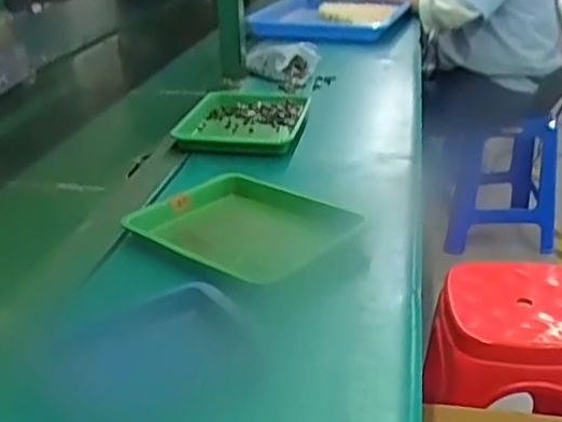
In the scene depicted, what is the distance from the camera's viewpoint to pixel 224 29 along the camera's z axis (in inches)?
46.61

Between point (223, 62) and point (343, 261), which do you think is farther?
point (223, 62)

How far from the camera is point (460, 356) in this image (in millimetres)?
1074

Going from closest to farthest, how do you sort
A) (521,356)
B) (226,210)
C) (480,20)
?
(226,210) → (521,356) → (480,20)

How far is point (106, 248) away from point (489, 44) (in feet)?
4.858

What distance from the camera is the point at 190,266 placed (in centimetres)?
60.5

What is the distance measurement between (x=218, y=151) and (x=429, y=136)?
1.648 meters

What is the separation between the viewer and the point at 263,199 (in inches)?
30.03

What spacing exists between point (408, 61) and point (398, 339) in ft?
3.133

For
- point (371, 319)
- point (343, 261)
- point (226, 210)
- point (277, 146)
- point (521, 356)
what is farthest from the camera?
point (521, 356)

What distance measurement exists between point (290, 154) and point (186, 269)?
12.95 inches

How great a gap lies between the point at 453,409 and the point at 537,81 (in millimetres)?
1221

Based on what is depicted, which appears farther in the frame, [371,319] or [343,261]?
[343,261]

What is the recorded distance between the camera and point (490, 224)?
220.3 centimetres

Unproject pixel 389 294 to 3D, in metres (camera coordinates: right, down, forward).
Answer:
(0.095, 0.073, 0.591)

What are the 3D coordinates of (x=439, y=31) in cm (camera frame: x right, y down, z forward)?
(43.6, -49.2, 187.7)

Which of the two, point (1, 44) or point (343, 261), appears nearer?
point (343, 261)

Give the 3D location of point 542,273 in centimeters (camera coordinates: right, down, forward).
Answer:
(47.7, 11.5, 123.0)

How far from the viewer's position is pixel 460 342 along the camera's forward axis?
42.10 inches

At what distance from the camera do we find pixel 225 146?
0.892 m

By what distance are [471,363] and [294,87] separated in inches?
21.42

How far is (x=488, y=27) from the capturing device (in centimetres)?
189.1

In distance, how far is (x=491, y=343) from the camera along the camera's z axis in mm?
1066
